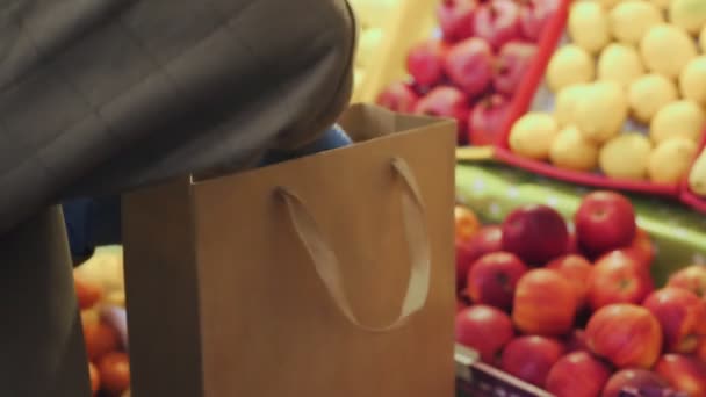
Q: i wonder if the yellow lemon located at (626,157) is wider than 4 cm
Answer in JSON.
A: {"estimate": true}
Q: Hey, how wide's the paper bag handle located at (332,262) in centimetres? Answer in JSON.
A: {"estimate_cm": 12}
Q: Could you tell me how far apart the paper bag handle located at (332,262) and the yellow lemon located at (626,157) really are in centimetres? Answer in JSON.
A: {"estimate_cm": 68}
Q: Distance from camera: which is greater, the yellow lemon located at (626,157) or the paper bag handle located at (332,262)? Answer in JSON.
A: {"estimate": "yellow lemon"}
